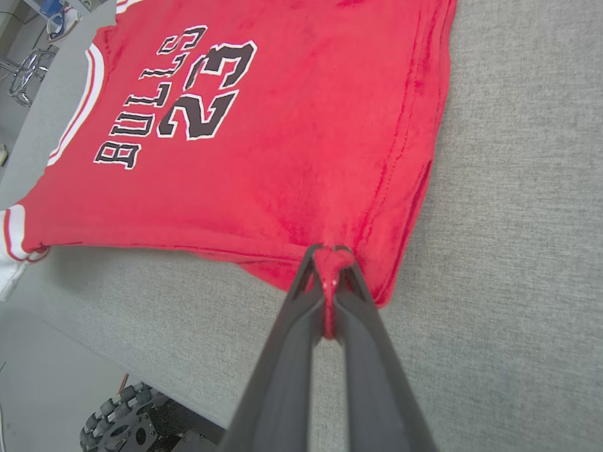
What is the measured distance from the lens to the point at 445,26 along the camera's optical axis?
0.548 ft

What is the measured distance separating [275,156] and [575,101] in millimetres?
156

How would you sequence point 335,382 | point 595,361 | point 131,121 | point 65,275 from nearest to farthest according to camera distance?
point 595,361 → point 335,382 → point 131,121 → point 65,275

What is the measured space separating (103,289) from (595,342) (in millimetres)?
357

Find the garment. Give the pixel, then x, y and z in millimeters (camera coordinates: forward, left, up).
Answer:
(267, 164), at (192, 20, 38)

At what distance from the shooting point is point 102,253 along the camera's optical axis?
305mm

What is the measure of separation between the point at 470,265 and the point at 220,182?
15.5cm

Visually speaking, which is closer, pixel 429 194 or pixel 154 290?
pixel 429 194

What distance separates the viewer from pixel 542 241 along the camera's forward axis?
13.1 centimetres

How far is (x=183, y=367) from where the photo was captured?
0.234 metres

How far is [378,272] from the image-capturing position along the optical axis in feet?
0.438

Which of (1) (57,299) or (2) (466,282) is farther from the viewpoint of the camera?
(1) (57,299)

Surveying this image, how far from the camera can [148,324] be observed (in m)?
0.258

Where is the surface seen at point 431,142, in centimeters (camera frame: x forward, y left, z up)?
(15.3, -6.6, 4.3)

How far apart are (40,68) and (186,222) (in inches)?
82.29

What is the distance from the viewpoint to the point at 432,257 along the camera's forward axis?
0.153 meters

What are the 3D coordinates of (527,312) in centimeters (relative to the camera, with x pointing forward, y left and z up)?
(13.0, -10.0, -3.9)

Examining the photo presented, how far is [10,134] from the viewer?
1.739 metres
